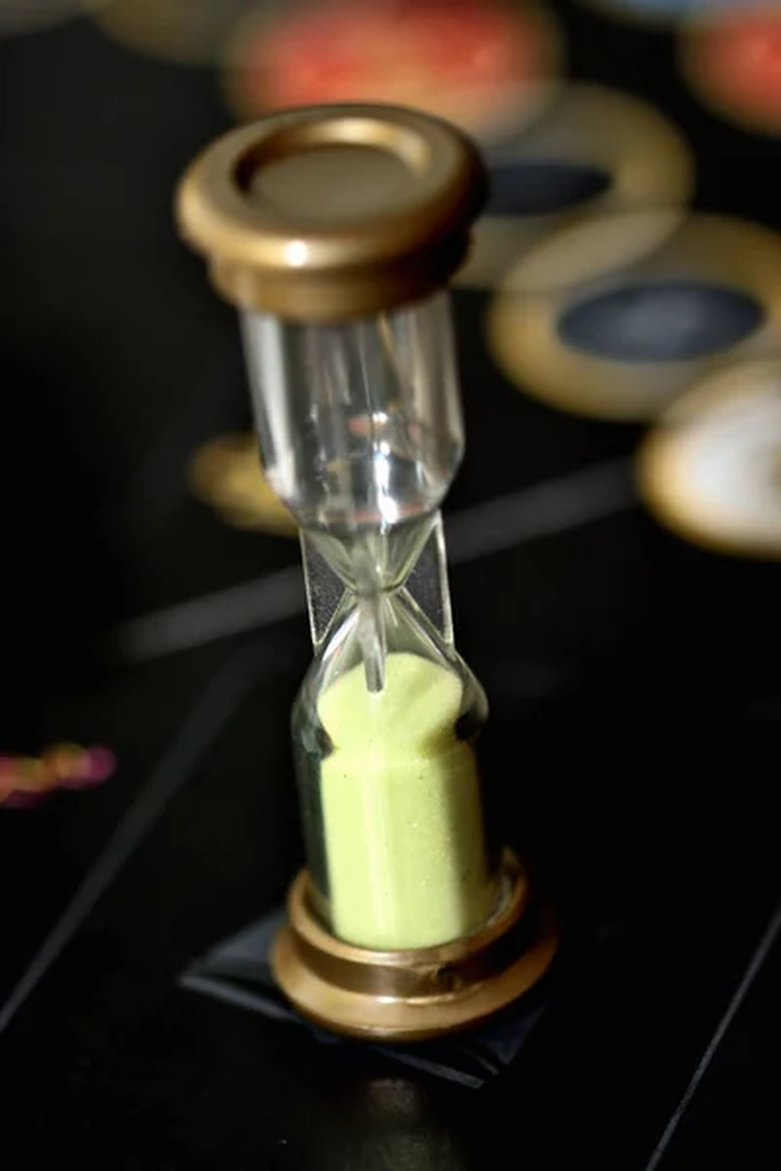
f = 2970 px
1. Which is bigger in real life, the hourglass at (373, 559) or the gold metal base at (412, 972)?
hourglass
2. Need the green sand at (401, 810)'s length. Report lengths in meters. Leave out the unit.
0.028
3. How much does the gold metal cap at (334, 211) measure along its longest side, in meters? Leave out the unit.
0.026
